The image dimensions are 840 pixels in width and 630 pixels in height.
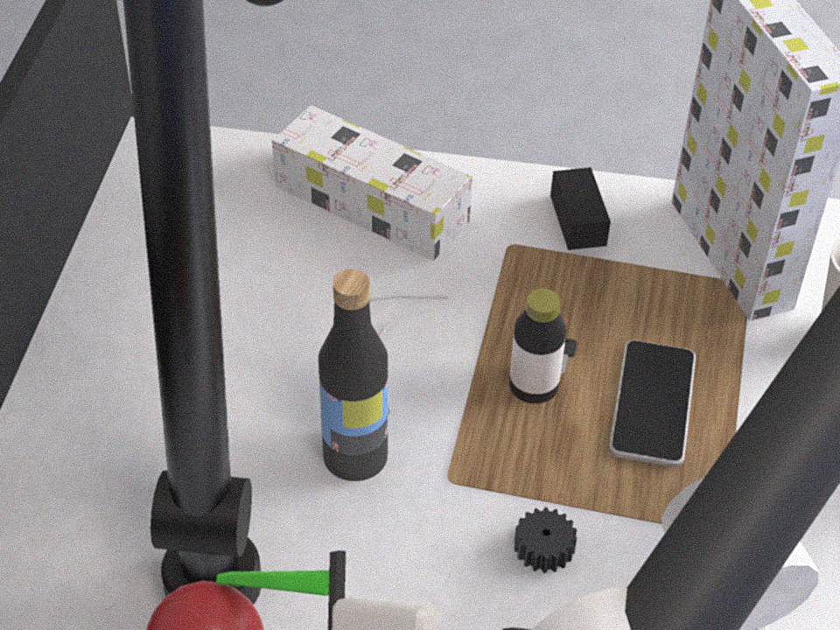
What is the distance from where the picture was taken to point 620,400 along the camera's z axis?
1.410 meters

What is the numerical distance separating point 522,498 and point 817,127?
0.422 meters

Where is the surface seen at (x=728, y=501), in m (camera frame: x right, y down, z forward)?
(0.170, 0.103, 0.818)

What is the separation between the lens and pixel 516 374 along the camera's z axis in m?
1.398

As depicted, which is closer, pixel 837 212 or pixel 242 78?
pixel 837 212

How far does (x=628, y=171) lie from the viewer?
2.560 m

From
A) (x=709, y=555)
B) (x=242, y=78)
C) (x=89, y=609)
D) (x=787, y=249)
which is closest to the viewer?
(x=709, y=555)

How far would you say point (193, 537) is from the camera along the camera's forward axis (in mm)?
1168

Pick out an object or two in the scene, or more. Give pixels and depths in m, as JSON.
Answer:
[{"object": "box", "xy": [372, 182], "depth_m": 1.525}, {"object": "bottle", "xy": [537, 348], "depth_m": 1.357}]

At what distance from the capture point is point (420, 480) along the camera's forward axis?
1354mm

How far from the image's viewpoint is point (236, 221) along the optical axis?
157.9cm

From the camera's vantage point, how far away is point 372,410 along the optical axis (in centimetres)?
128.5

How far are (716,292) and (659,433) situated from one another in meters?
0.206

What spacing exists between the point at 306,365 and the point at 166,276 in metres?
0.433

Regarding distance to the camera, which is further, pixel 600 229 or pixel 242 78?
pixel 242 78

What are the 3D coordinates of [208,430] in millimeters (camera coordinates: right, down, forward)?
(-158, 87, 1114)

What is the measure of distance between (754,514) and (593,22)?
7.046 feet

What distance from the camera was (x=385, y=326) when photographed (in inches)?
58.14
